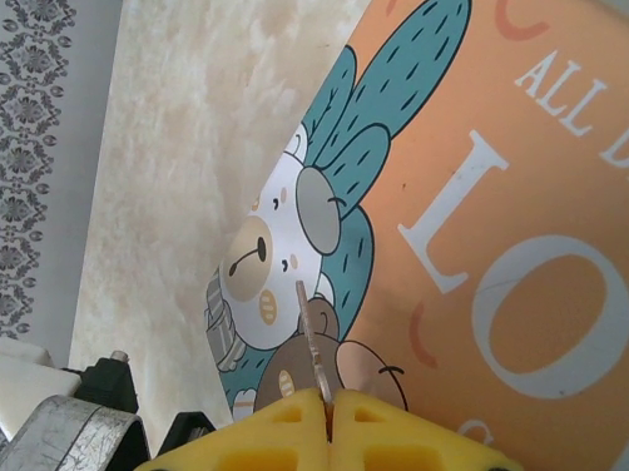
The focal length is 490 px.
Input: Tell me the distance from the camera to the key seen at (312,345). In millimetres, please. Roughly is fine. Answer in JSON.
Output: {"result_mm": 106}
Input: Tell me the distance from the camera to point (595,191). In millimetres, please. Roughly is fine. Answer in JSON.
Output: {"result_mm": 65}
Input: Tell me the distance from the camera to point (490,244). In millimetres, please. Roughly is fine. Answer in JSON.
Output: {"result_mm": 78}
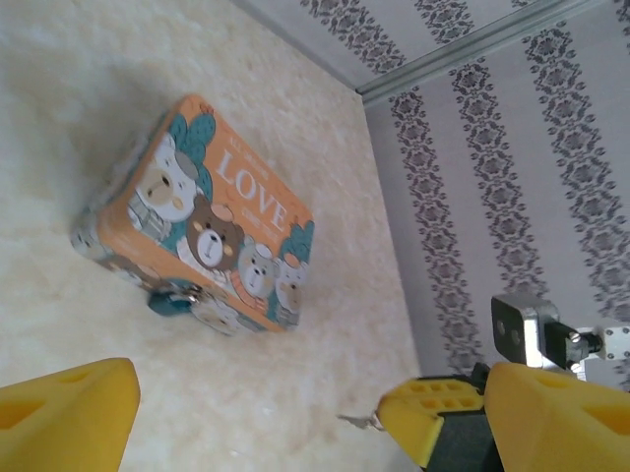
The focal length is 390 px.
Input: Tell me the distance from the camera to the LOVE tin seen at (221,221). In millimetres, please. Roughly is fine. Answer in JSON.
Output: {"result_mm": 285}
Input: Tell me the distance from the camera to point (16,179). In millimetres, please. Roughly is fine. Answer in JSON.
Output: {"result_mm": 244}
Input: Tell me the distance from the camera to point (508,186). In millimetres, please. Roughly is fine. Answer in JSON.
Output: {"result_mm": 722}
